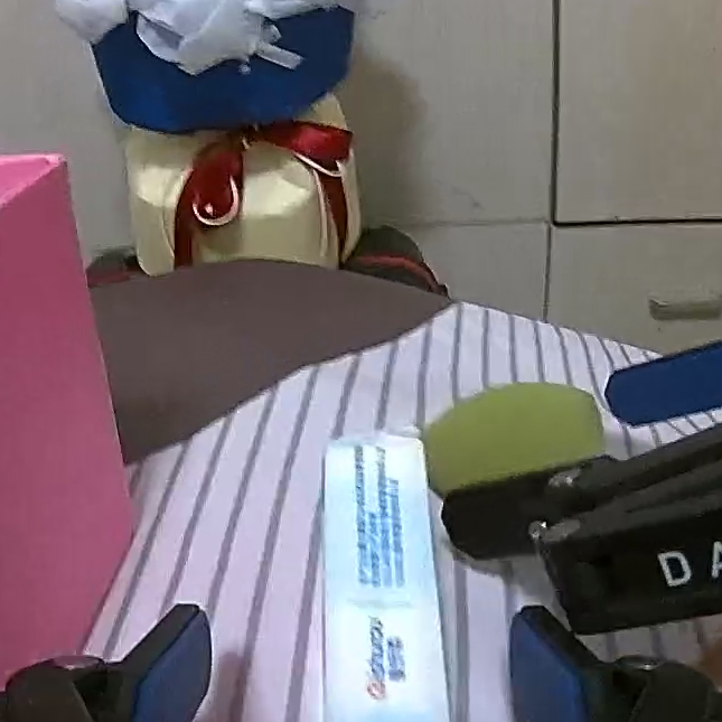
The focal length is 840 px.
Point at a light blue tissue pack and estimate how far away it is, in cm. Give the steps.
Pixel: (385, 622)
Endpoints: (323, 623), (442, 615)
Apparent size = √((442 - 323)² + (623 - 615)²) = 119 px
True size ≈ 2.1 cm
Depth = focal length × true size / apparent size = 840 × 2.1 / 119 = 14.8 cm
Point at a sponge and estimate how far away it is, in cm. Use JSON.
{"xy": [514, 438], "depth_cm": 21.6}
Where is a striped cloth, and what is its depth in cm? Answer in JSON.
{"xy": [256, 477], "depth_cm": 24.9}
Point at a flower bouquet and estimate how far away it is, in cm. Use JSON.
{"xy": [223, 29], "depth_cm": 48.7}
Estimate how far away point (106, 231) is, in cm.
84.6
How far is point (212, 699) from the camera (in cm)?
18.3
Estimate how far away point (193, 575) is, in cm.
21.7
